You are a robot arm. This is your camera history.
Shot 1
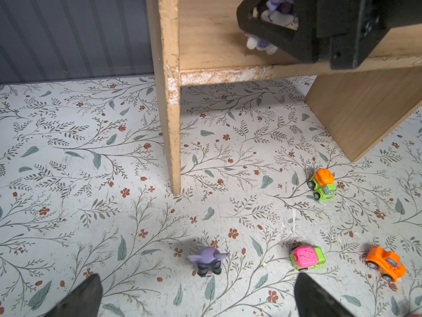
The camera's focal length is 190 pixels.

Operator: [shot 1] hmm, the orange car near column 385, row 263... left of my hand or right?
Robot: right
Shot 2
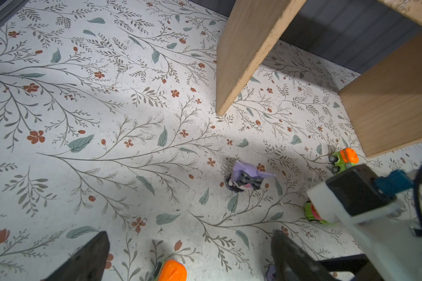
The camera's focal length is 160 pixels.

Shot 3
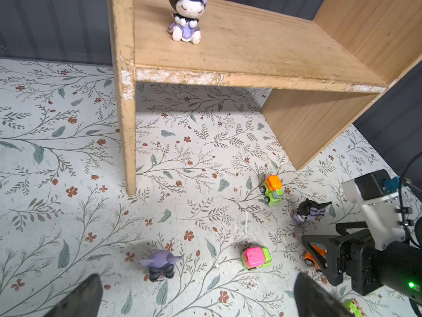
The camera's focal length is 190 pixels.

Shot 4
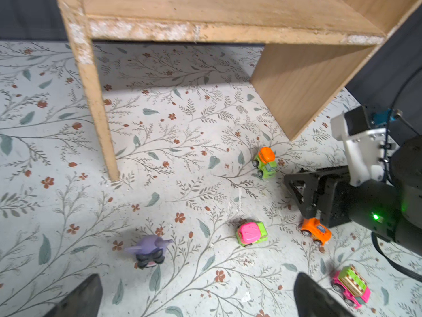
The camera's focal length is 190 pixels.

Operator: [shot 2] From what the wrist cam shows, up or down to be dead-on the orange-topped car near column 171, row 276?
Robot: down
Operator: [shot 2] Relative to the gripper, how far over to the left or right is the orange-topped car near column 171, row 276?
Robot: 1.7 centimetres to the left
